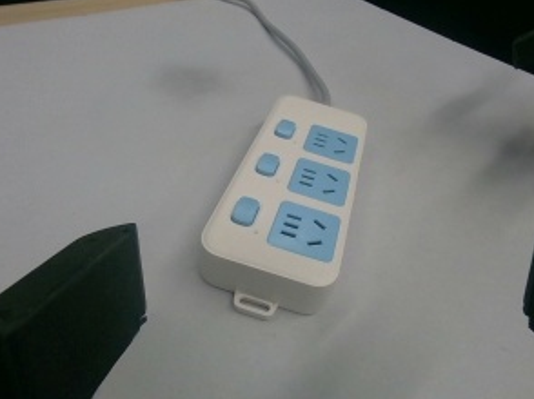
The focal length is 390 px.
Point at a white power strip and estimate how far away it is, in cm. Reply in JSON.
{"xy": [276, 223], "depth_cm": 20.5}
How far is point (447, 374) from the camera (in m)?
0.192
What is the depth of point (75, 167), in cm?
24.6
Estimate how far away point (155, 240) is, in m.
0.217
